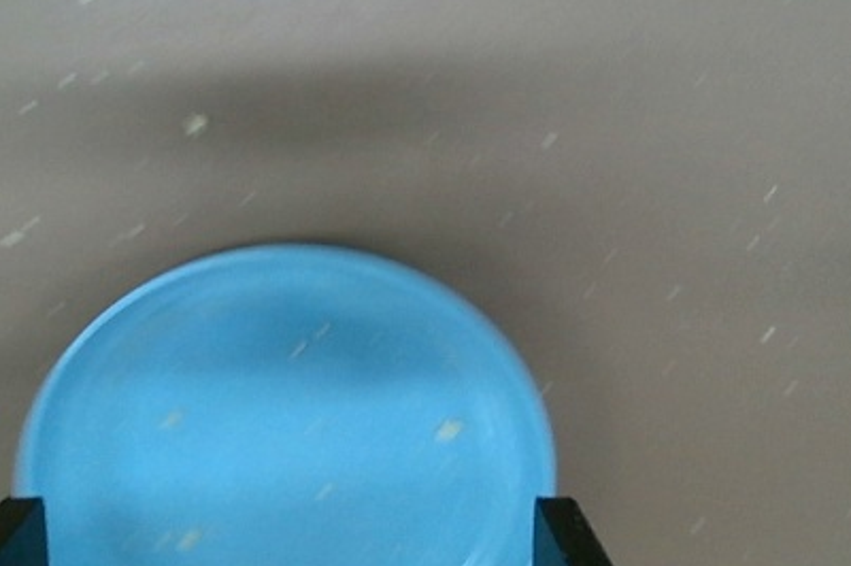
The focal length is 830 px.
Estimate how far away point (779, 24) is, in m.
0.309
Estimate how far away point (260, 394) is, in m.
0.319
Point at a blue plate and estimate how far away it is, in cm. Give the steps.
Position in the image: (288, 458)
Edge pixels: (18, 474), (552, 474)
Apparent size = 552 − 18 = 534 px
True size ≈ 20.1 cm
Depth = focal length × true size / apparent size = 830 × 20.1 / 534 = 31.2 cm
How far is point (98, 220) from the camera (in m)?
0.308
